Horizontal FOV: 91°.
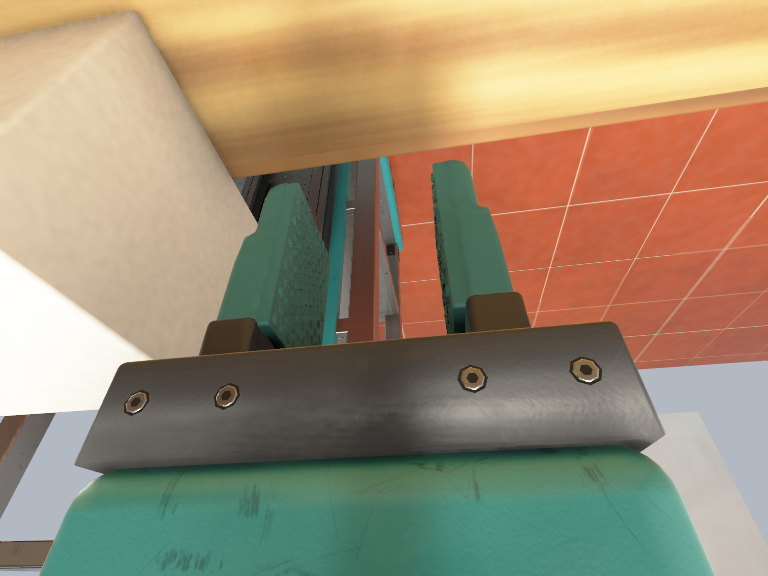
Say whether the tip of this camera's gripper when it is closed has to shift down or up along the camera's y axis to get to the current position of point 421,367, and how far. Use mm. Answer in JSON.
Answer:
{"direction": "down", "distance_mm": 38}

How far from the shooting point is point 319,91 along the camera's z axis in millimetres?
181

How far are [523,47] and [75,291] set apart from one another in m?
0.20

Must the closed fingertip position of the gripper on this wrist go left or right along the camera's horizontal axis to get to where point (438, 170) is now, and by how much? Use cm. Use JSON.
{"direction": "right", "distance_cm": 1.9}

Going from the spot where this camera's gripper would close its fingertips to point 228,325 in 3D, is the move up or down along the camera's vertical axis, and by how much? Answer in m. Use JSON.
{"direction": "down", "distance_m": 0.032}

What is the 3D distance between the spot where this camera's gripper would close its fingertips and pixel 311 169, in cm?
69.5

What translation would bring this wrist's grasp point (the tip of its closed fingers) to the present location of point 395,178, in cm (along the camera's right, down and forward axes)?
(3.7, -29.5, 97.3)

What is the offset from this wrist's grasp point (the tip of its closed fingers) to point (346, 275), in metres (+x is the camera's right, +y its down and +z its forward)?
(-0.080, -0.004, 0.706)

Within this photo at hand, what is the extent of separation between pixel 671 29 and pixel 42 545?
689 mm

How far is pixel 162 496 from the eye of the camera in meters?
0.06

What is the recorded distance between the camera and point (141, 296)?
14.1cm

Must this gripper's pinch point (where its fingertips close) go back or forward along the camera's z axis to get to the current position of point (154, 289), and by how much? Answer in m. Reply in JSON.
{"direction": "forward", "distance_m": 0.019}

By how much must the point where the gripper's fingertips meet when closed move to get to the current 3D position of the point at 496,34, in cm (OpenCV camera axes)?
(5.1, -8.5, 3.3)

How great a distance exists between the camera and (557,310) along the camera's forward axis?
1.65 metres

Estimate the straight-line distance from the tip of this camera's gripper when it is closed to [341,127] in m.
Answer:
0.09

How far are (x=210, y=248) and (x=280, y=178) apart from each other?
0.63 m

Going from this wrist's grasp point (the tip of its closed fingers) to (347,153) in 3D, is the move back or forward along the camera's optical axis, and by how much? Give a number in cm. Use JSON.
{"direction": "forward", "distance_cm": 7.8}

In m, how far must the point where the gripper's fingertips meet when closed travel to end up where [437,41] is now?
0.09

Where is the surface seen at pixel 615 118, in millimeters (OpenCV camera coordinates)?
(118, -86, 193)

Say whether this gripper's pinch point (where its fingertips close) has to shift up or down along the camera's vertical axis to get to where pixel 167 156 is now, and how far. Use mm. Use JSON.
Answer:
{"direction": "up", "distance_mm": 33}
